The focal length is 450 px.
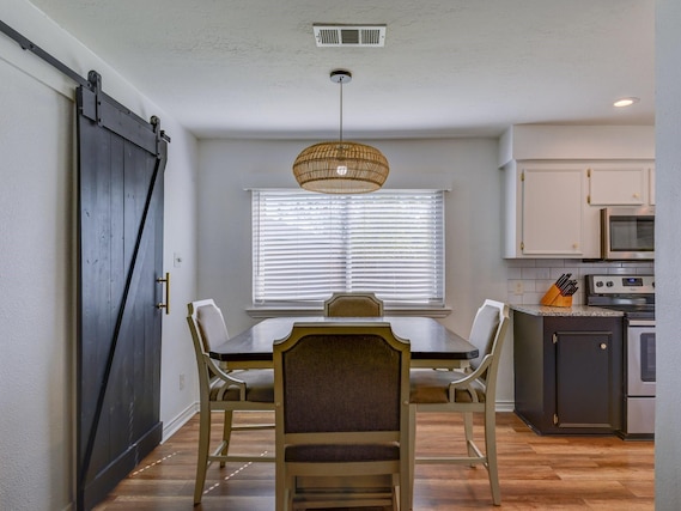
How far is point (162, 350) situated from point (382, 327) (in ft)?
7.05

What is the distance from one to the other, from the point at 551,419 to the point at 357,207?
7.24 ft

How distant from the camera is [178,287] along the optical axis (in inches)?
138

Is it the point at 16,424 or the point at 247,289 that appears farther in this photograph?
the point at 247,289

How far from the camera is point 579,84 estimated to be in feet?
8.99

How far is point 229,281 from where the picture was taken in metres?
3.97

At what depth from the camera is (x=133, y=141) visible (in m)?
2.68

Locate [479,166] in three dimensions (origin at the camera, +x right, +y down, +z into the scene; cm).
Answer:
(121, -77, 394)

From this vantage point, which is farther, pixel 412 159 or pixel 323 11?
pixel 412 159

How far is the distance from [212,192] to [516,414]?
3.18m

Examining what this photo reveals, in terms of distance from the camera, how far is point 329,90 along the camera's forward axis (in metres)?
2.86

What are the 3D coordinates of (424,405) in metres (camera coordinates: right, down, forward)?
(0.43, 0.77, 2.34)

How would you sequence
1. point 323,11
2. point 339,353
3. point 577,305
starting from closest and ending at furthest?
1. point 339,353
2. point 323,11
3. point 577,305

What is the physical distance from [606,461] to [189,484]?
2.50 m

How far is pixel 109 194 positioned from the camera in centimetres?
241

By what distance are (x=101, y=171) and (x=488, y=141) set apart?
9.97 ft

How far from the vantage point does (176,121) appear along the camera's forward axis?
3475 mm

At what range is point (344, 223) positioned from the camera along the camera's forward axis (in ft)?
13.0

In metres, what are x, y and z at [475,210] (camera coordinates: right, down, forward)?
(1.18, -0.39, 3.93)

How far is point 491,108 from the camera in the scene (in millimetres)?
3188

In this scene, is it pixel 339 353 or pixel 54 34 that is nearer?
pixel 339 353

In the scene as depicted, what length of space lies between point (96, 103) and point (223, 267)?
191 centimetres

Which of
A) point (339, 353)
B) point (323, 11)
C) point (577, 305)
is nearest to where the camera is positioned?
point (339, 353)
